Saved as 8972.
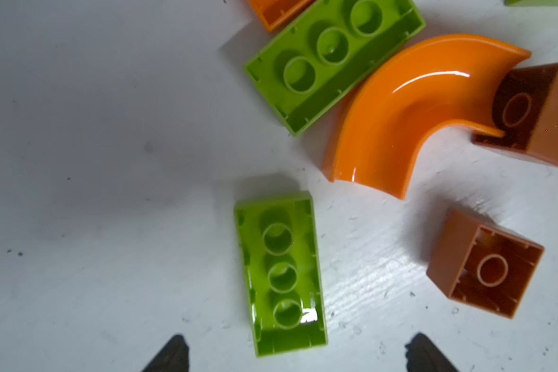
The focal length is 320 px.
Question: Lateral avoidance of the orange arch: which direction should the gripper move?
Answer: left

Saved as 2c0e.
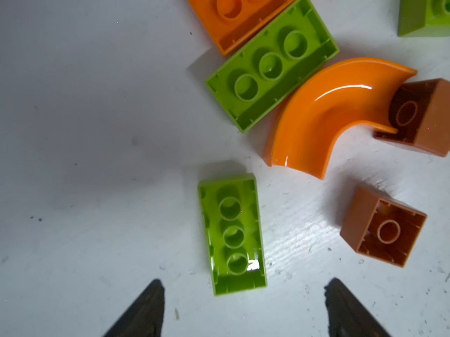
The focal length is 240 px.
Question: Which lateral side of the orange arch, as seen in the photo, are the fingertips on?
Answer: left

